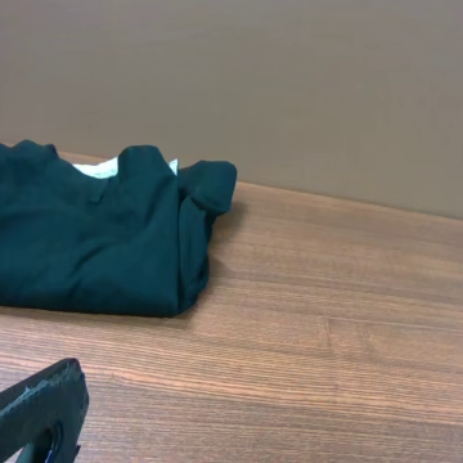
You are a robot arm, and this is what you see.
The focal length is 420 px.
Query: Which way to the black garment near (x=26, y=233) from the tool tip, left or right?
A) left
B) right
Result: A
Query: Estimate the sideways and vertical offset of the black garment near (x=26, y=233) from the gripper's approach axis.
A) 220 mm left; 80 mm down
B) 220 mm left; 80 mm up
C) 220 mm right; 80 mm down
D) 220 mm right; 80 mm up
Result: A
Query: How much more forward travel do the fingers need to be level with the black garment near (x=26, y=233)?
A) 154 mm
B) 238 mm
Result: B
